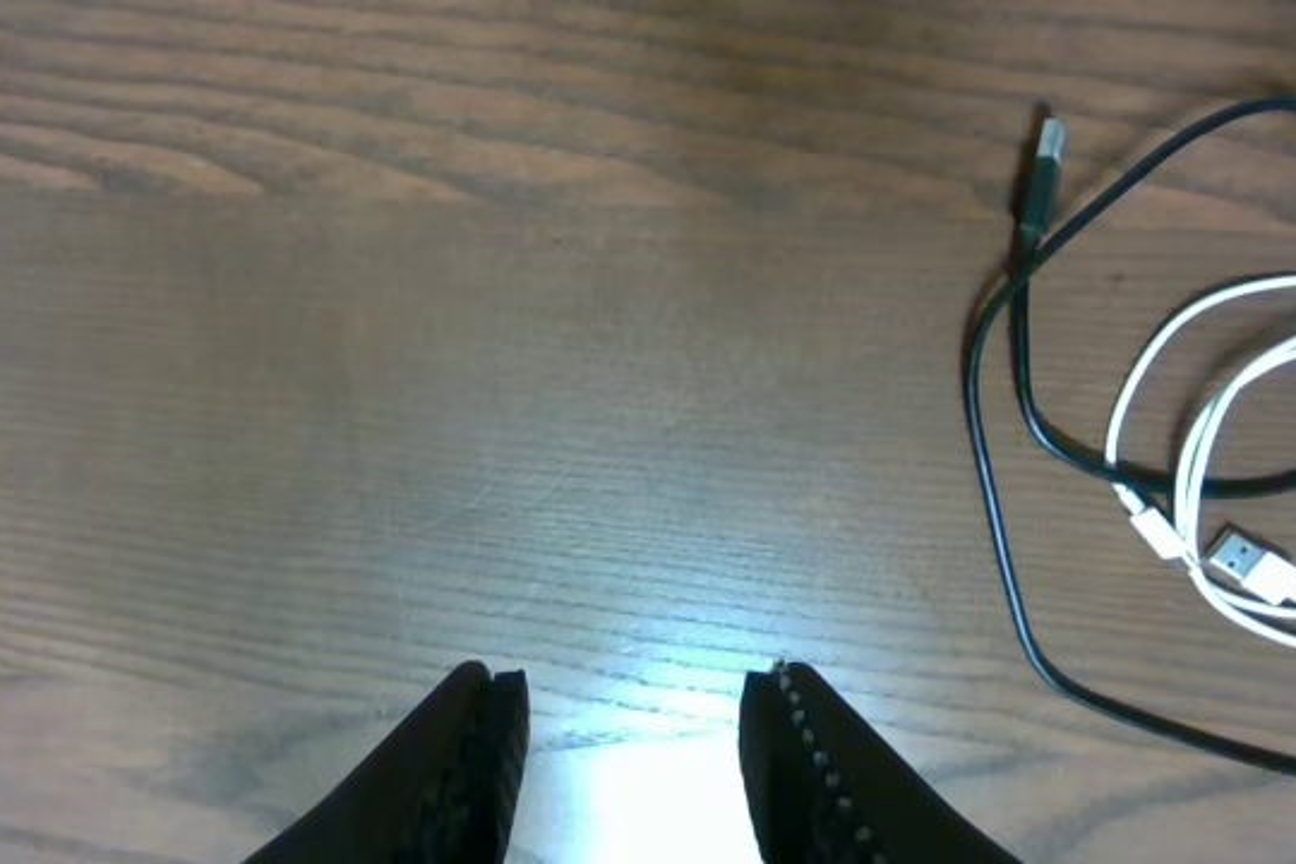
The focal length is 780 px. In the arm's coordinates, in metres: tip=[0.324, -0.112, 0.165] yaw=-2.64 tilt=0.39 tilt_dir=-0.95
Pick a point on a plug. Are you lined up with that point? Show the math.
Plug: at (1256, 565)
Going straight down, the gripper lands at: (656, 496)
Gap right in the picture ≈ 0.200 m
Gap up in the picture ≈ -0.018 m
Picture right, in the arm's axes = (cos(yaw), sin(yaw)) = (cos(-2.64), sin(-2.64)) = (-0.877, -0.481)
Picture up, in the arm's axes = (-sin(yaw), cos(yaw)) = (0.481, -0.877)
Move = gap right × picture right + gap up × picture up = 0.200 × (-0.877, -0.481) + (-0.018) × (0.481, -0.877) = (-0.184, -0.080) m
Goal = tip + move = (0.324, -0.112) + (-0.184, -0.080) = (0.140, -0.192) m
Length of the move = √((-0.184)² + (-0.080)²) = 0.201 m
Lined up (within 0.02 m)? 0.201 ≥ 0.02, so no
